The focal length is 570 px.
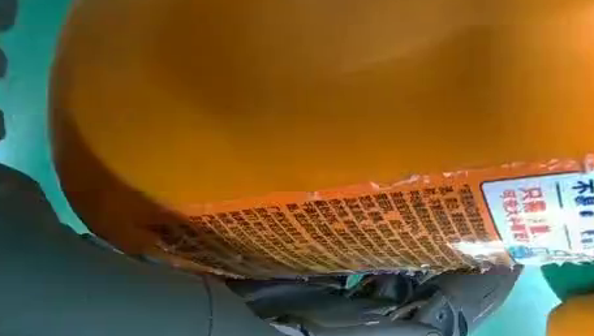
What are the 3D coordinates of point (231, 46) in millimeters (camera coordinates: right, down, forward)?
(-10, -19, 90)

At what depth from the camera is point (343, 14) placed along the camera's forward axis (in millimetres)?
82

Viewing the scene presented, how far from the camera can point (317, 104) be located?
8.5 cm

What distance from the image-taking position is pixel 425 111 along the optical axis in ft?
0.261

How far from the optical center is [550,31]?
7.0 cm

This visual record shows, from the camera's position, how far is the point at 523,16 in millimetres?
71

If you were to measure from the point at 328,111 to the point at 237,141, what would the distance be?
16 mm

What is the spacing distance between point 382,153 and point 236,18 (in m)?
0.031

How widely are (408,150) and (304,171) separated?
17 mm

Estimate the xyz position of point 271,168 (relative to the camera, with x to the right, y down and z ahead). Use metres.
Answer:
(-0.004, 0.000, 0.091)

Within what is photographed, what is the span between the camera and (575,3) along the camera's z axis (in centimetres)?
6.8

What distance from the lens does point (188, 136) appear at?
95 mm

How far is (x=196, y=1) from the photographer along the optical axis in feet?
0.305

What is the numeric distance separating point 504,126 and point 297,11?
35 millimetres

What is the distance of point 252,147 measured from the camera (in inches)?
3.60

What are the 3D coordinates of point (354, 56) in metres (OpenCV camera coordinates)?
(0.009, -0.016, 0.081)

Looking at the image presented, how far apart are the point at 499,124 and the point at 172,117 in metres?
0.052
